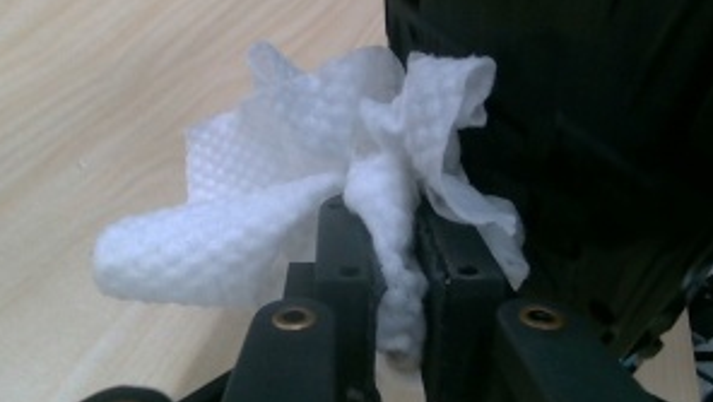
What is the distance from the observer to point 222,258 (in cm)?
10.1

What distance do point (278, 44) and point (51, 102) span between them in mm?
124

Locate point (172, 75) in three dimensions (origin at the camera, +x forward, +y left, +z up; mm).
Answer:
(241, 86, 59)

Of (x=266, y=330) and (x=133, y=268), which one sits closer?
(x=266, y=330)

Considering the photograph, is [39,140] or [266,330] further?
[39,140]

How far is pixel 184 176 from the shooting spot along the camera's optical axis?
0.208m

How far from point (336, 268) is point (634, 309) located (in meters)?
0.049

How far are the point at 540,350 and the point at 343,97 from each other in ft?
0.209

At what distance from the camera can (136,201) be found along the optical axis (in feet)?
0.631

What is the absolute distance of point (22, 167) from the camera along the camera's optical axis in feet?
0.599

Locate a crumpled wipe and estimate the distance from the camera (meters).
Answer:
[333,191], 0.107 meters

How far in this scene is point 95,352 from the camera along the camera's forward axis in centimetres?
15.5

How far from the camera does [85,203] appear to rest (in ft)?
0.603

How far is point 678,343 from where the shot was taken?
26.4 cm

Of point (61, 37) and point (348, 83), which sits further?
point (61, 37)

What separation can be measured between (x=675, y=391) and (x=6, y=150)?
0.980 ft

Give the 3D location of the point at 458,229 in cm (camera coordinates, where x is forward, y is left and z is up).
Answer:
(8.9, -1.7, -0.5)

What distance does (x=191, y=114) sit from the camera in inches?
9.09
